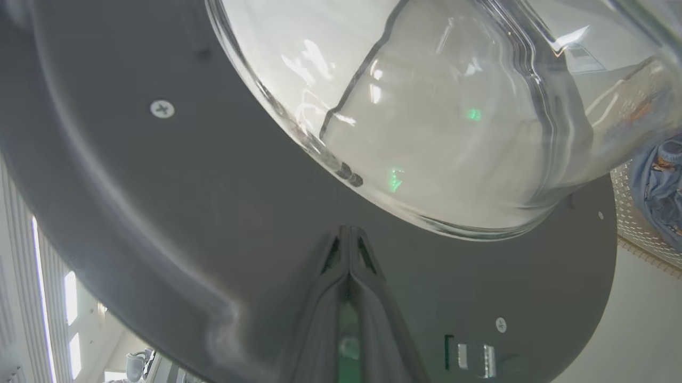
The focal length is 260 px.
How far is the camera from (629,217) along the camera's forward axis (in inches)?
13.43
